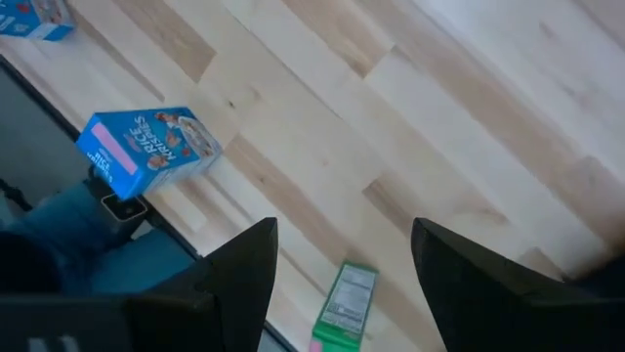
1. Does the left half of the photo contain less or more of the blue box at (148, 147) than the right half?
more
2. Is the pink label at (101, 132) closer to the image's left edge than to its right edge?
yes
